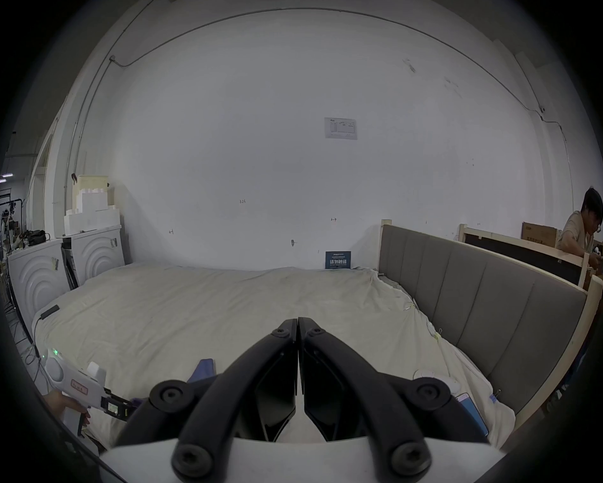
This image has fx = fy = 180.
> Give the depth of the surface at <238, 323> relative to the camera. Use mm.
approx. 589 mm
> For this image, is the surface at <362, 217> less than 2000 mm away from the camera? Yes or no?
yes
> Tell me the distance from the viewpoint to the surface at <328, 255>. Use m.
approx. 1.234 m
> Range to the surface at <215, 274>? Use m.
approx. 1.053 m
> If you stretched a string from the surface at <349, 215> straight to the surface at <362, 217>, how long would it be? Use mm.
approx. 95 mm
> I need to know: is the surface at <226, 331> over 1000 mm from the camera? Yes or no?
no
